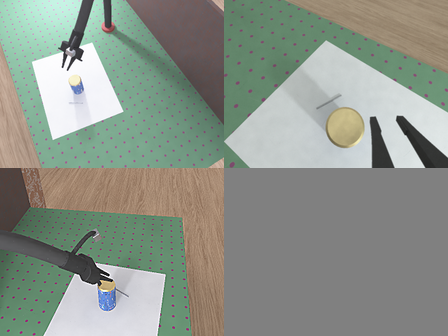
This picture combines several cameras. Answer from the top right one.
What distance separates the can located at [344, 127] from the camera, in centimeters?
19.7 centimetres

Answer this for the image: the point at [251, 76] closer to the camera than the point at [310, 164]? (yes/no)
No

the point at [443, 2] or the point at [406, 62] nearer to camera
The point at [406, 62]

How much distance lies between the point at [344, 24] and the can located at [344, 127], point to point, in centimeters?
164.1 centimetres

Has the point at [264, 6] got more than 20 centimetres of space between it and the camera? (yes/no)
Yes

